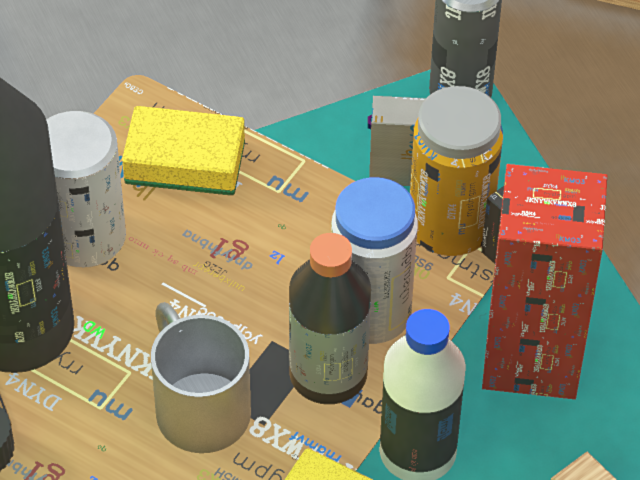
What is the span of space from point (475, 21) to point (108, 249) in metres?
0.342

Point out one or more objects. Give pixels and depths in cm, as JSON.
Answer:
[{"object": "can", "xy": [87, 187], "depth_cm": 173.8}, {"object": "jar", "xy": [381, 248], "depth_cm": 167.9}]

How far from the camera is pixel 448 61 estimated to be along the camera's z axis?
1.870 meters

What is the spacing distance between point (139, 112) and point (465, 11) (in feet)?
0.916

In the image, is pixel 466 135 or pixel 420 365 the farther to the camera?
pixel 466 135

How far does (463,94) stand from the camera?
1.752 meters

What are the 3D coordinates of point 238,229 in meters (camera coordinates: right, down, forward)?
(-0.065, -0.008, 1.846)

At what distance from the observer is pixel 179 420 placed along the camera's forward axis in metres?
1.690

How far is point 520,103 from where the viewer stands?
122.11 inches

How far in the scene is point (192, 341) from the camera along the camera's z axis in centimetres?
172.2

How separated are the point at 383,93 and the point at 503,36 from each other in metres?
1.264

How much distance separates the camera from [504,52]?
10.355 feet

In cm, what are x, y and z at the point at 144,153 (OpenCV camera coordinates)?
(-14.1, -7.0, 185.1)

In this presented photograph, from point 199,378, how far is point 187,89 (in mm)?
1394

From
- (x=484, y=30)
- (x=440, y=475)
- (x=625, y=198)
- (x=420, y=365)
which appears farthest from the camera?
(x=625, y=198)

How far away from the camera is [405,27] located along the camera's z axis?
3.182 metres

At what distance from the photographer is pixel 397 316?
5.758 feet

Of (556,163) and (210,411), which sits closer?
(210,411)
